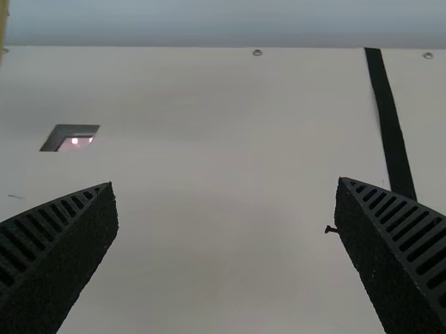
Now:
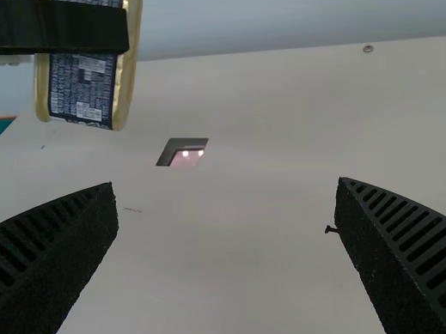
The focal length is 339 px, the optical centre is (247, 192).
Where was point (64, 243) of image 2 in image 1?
on the gripper
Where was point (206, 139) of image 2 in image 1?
[97, 126]
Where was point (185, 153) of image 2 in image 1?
[74, 140]
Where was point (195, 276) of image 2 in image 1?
hidden
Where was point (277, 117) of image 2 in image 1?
[171, 108]
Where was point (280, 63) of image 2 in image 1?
[177, 60]
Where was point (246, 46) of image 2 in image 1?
[144, 42]
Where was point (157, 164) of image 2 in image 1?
[41, 149]
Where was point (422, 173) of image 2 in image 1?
[297, 158]
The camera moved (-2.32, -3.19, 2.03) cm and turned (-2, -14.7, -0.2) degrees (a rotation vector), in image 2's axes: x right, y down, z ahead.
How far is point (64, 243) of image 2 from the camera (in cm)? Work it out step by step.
Same point in image 1: it moves with the camera, so can't triangulate
Estimated depth ≈ 8.9 cm
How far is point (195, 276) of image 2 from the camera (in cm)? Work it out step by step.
Same point in image 1: hidden, so can't triangulate
Estimated depth ≈ 33.3 cm
